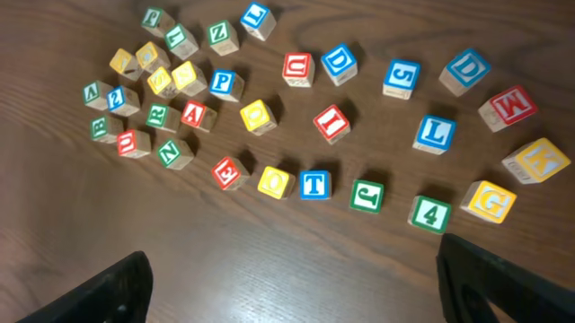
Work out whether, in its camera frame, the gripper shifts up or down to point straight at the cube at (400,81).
To face the cube at (400,81) head-on, the arm should shift in its camera frame up.
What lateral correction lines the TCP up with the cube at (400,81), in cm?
The left-right offset of the cube at (400,81) with respect to the end effector is 11.9 centimetres to the right.
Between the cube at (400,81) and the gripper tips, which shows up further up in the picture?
In the picture, the cube at (400,81) appears further up.
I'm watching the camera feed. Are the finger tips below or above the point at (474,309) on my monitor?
In the shot, the finger tips are above the point at (474,309).
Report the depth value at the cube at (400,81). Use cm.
Along the camera's viewing axis, the cube at (400,81) is 30.3 centimetres out.
